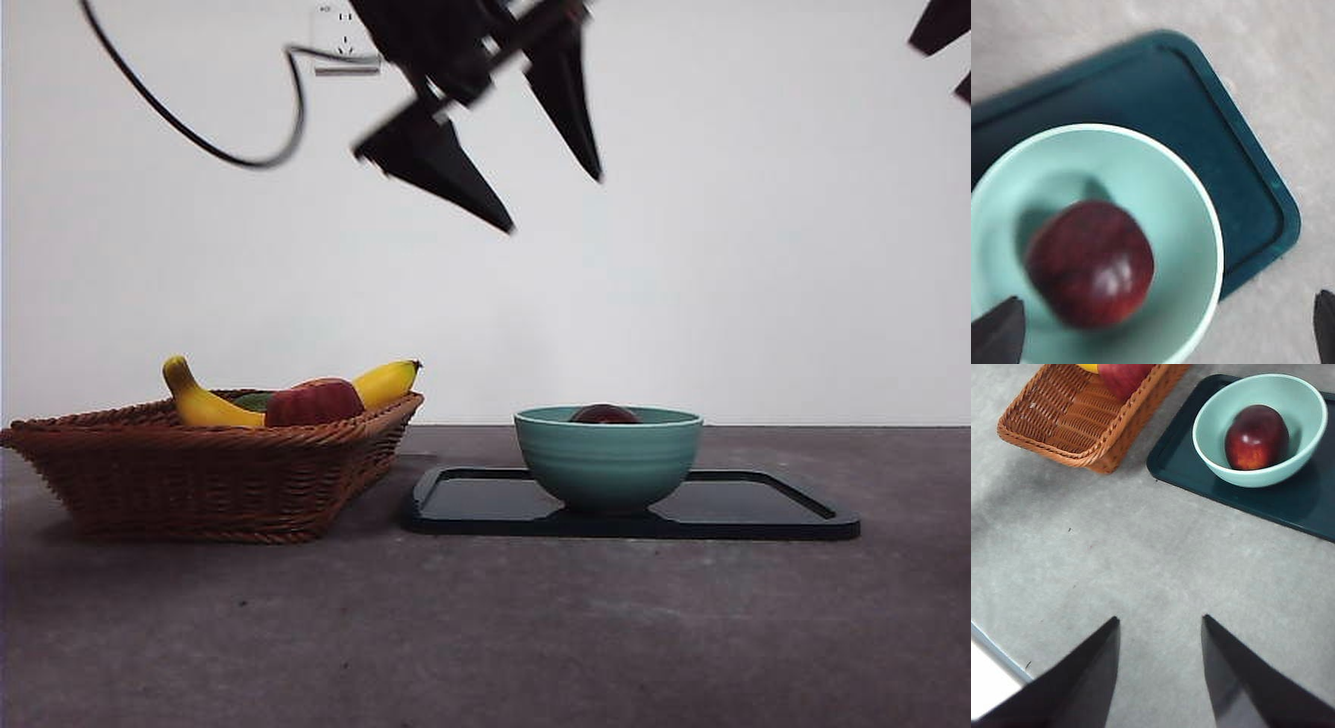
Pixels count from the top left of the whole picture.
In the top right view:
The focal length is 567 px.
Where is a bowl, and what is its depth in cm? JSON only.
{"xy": [1187, 198], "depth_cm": 29.3}
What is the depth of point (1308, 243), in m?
0.37
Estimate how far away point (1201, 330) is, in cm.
26.3
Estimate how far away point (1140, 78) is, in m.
0.36
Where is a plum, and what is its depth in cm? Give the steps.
Location: (1090, 264)
Opposite edges: (1057, 216), (1130, 314)
Size in pixels = sqrt((1130 - 1057)**2 + (314 - 216)**2) = 122 px
Actual size ~ 5.7 cm
Distance = focal length * actual size / size in pixels = 567 * 5.7 / 122 = 26.5 cm
